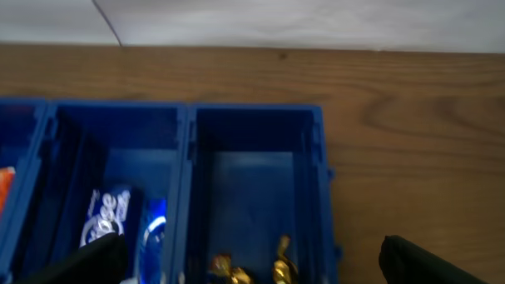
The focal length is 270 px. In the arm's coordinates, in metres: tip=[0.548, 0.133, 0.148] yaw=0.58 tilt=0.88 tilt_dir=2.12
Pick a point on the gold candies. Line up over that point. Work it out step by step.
Gold candies: at (245, 273)
Spot straight below the gripper: (249, 250)
Gap right in the picture ≈ -0.002 m
Gap up in the picture ≈ -0.018 m
Picture right, in the arm's axes = (cos(yaw), sin(yaw)) = (cos(0.58), sin(0.58)) = (0.836, 0.548)
Picture up, in the arm's axes = (-sin(yaw), cos(yaw)) = (-0.548, 0.836)
Move = gap right * picture right + gap up * picture up = -0.002 * (0.836, 0.548) + (-0.018) * (-0.548, 0.836) = (0.008, -0.016) m
Target = tip + move = (0.548, 0.133) + (0.008, -0.016) = (0.556, 0.117) m
Distance to move = sqrt(0.008^2 + (-0.016)^2) = 0.018 m
Lined up already (within 0.02 m)? 0.018 < 0.02, so yes
